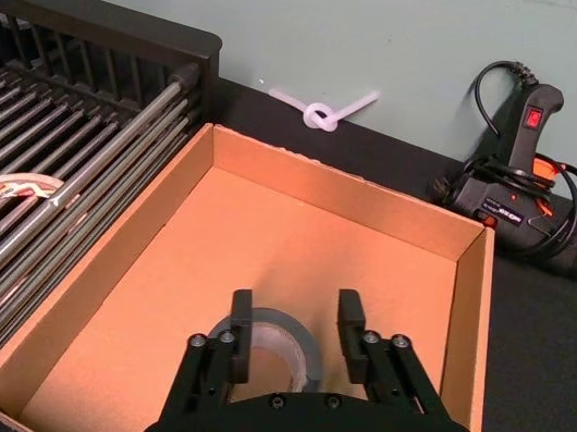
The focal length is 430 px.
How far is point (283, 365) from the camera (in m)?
0.227
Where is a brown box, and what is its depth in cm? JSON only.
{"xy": [243, 213], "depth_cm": 29.8}
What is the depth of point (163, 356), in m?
0.225
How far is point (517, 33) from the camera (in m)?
0.280
